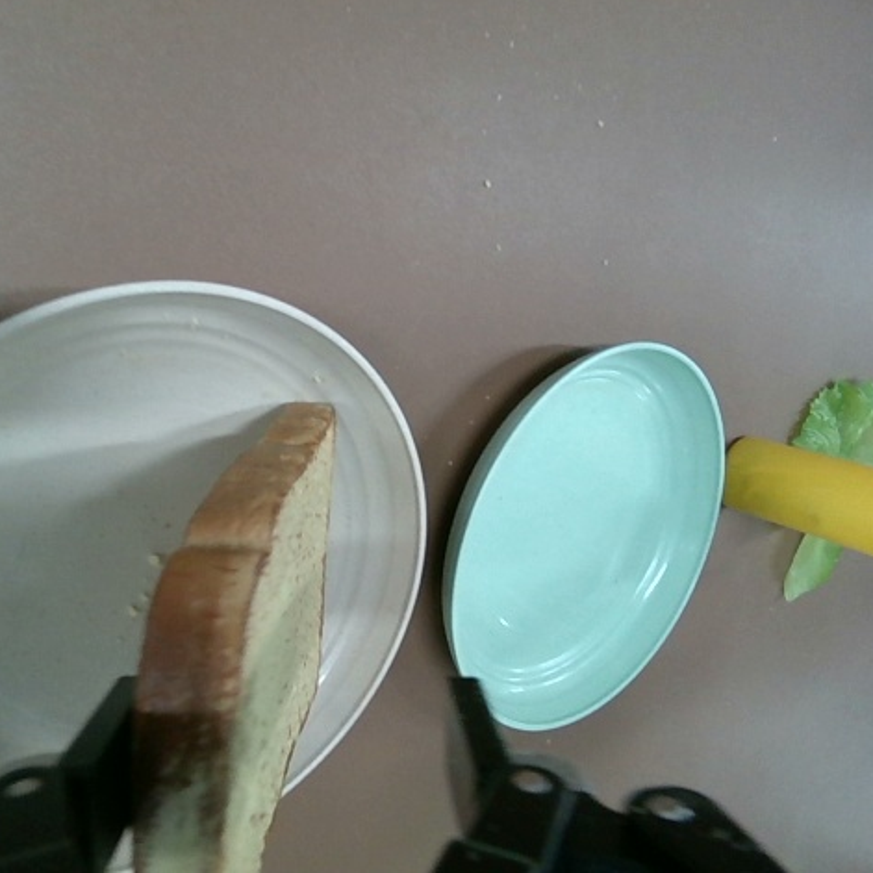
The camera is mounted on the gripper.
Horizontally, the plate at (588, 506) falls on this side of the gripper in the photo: right
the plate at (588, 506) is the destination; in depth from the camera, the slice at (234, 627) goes farther
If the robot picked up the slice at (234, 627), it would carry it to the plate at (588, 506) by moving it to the right in the frame.
